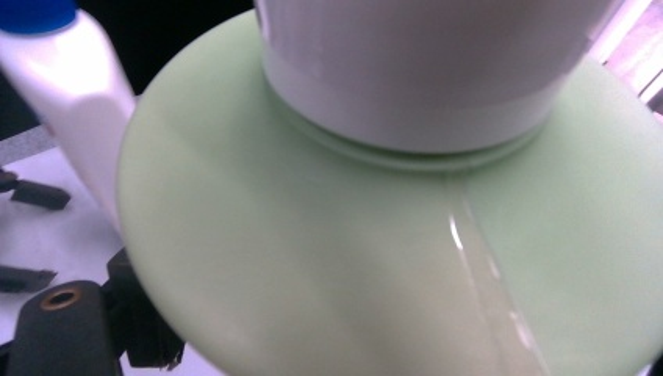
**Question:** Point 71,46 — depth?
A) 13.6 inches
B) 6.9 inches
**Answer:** B

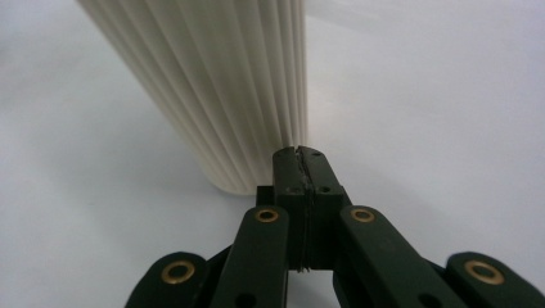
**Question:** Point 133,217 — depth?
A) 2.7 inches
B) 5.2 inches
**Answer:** B

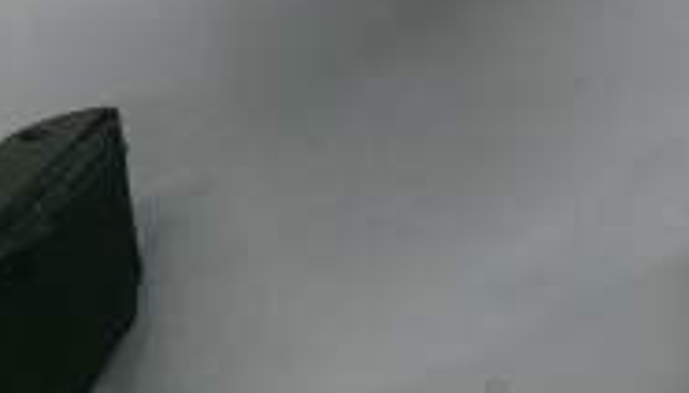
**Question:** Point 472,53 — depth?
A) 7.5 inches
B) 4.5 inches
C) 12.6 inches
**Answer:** B

